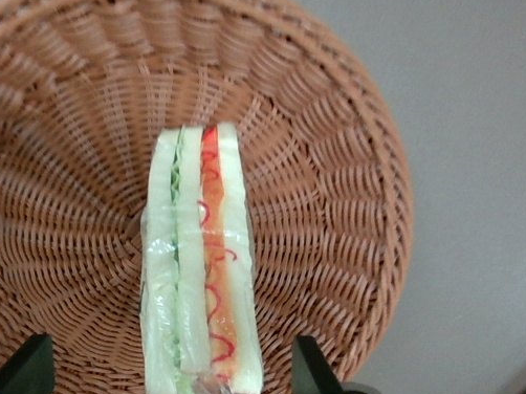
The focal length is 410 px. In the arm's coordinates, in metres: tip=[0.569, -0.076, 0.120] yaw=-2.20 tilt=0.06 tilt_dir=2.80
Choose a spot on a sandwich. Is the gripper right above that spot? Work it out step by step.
Sandwich: pixel (198, 285)
Going straight down, the gripper lands at: (177, 325)
Gap right in the image ≈ 0.009 m
Gap up in the image ≈ 0.014 m
Image right, in the arm's axes = (cos(yaw), sin(yaw)) = (cos(-2.20), sin(-2.20)) = (-0.589, -0.808)
Image up, in the arm's axes = (-sin(yaw), cos(yaw)) = (0.808, -0.589)
Move = gap right × image right + gap up × image up = 0.009 × (-0.589, -0.808) + 0.014 × (0.808, -0.589) = (0.006, -0.016) m
New position = tip + move = (0.569, -0.076) + (0.006, -0.016) = (0.575, -0.092) m
Length of the move = √(0.006² + (-0.016)²) = 0.017 m
Lined up (within 0.02 m)? 0.017 < 0.02, so yes
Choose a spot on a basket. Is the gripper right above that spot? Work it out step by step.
Basket: pixel (5, 208)
Going straight down, the gripper lands at: (177, 325)
Gap right in the image ≈ -0.114 m
Gap up in the image ≈ 0.033 m
Image right, in the arm's axes = (cos(yaw), sin(yaw)) = (cos(-2.20), sin(-2.20)) = (-0.589, -0.808)
Image up, in the arm's axes = (-sin(yaw), cos(yaw)) = (0.808, -0.589)
Move = gap right × image right + gap up × image up = -0.114 × (-0.589, -0.808) + 0.033 × (0.808, -0.589) = (0.094, 0.073) m
New position = tip + move = (0.569, -0.076) + (0.094, 0.073) = (0.663, -0.003) m
Length of the move = √(0.094² + 0.073²) = 0.119 m
Lined up (within 0.02 m)? 0.119 ≥ 0.02, so no
